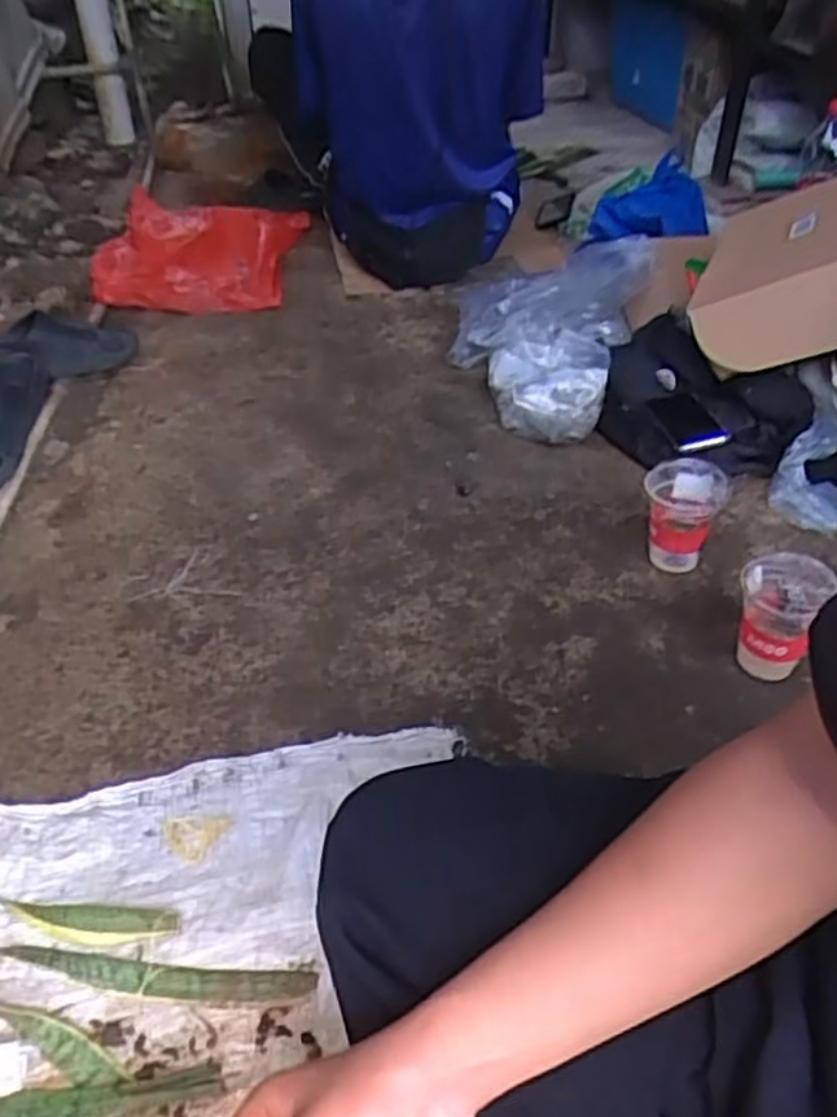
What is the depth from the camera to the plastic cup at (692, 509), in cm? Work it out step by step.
Opposite edges: (685, 457), (685, 574)
Actual span parallel to the image plane ≈ 13.6 cm
Span in the image = 574 - 457 = 117 px
Focal length ≈ 860 px
Depth = focal length · actual span / span in the image = 860 · 13.6 / 117 = 100.0 cm
